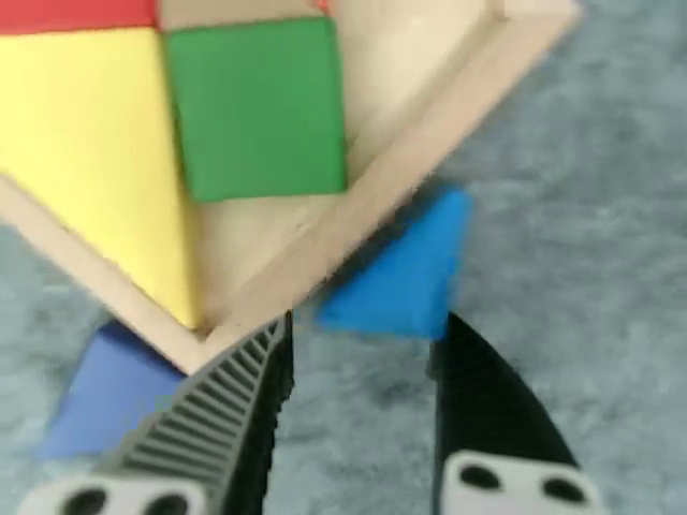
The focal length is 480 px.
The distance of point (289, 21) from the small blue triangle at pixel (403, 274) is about 5.9 centimeters.
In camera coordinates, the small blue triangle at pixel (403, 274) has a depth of 11.3 centimeters.
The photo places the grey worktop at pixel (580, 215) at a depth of 11.7 centimeters.
